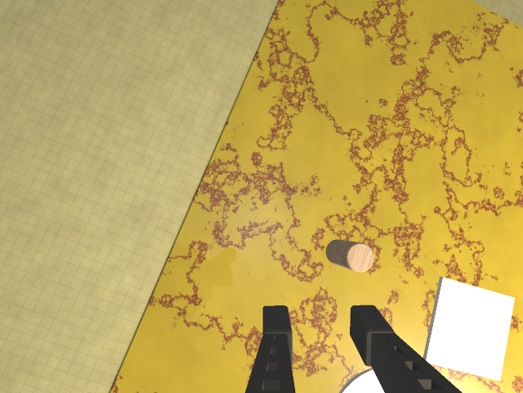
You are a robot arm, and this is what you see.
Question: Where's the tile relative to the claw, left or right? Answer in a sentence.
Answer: Pretty sure it's right.

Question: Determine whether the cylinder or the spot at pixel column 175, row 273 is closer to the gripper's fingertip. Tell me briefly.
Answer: Looks like the cylinder.

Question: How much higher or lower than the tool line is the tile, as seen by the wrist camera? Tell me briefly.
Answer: Roughly 137 millimeters down.

